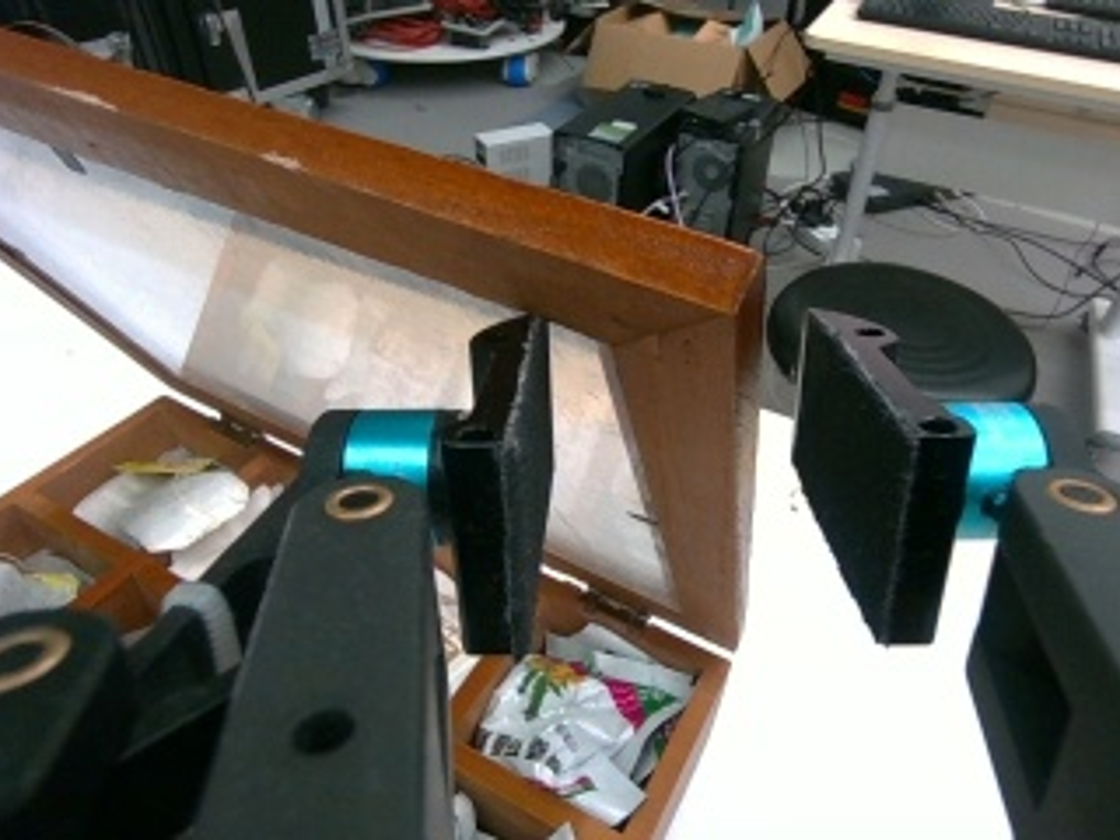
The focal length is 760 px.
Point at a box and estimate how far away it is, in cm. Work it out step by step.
Location: (656, 43)
Edges: (594, 45), (807, 57)
Size in the image = sqrt((807 - 594)^2 + (57 - 45)^2) = 213 px
Real size: about 68.6 cm
Distance from the camera = focal length * real size / size in the image = 760 * 68.6 / 213 = 244.8 cm
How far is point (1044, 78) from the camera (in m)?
1.036
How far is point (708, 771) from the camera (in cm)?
26.6
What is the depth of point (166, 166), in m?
0.143
